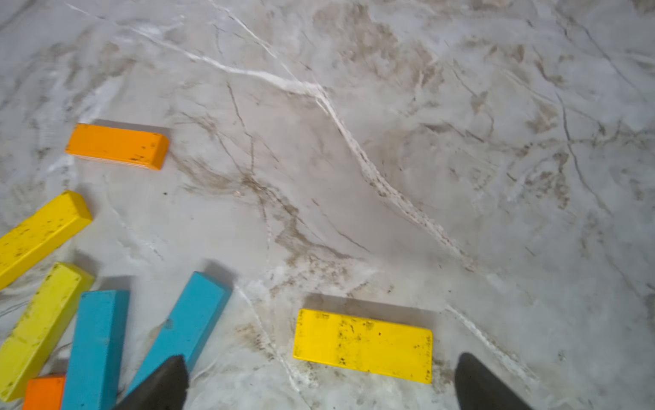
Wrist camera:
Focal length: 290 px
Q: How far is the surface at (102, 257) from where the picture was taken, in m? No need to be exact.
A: 0.24
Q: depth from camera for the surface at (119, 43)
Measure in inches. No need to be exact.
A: 12
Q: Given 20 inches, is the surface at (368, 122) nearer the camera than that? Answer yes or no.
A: Yes
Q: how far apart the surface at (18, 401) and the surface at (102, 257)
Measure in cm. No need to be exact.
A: 11
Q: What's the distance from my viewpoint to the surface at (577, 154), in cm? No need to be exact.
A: 23
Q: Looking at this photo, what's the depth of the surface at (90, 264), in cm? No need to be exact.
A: 24
